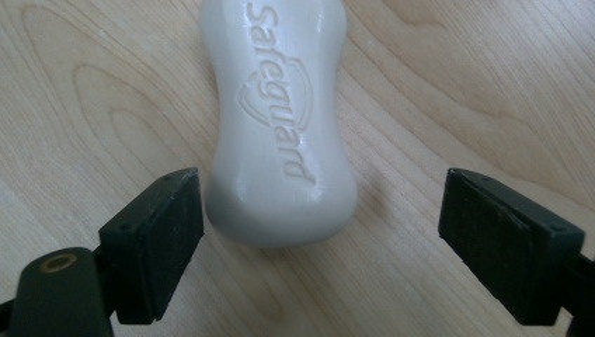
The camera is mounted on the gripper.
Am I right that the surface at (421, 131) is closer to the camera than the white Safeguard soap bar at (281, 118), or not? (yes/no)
no
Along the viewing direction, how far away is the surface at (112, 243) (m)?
about 0.061 metres
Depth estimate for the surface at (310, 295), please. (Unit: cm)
about 12.0 centimetres
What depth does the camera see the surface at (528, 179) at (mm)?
about 131 millimetres
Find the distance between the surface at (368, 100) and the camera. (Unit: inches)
about 5.0 inches
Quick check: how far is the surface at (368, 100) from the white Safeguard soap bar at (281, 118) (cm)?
about 5.0 centimetres
